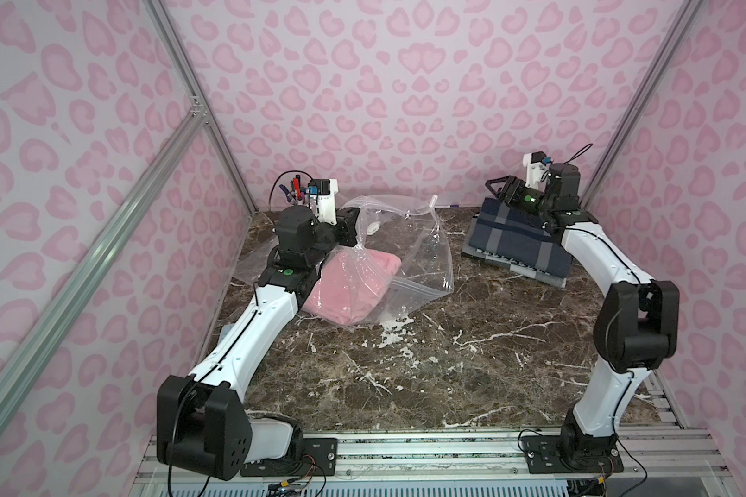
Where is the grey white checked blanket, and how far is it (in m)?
(548, 278), 1.018 m
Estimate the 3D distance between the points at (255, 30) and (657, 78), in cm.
101.2
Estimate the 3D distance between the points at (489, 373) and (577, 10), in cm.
89.5
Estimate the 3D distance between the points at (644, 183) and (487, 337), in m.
0.624
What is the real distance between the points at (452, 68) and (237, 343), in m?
0.816
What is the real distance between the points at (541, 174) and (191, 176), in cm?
91.5
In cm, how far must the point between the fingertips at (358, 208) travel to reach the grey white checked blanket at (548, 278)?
60.9
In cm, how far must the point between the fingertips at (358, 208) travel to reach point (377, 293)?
19.6
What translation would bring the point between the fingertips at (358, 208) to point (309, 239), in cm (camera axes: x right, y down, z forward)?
-6.6, 6.9, -17.2
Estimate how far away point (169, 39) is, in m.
0.811
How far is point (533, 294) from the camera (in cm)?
101.0
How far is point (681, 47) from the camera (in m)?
0.831
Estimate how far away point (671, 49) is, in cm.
83.5
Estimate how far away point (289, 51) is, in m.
0.876
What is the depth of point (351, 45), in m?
0.872
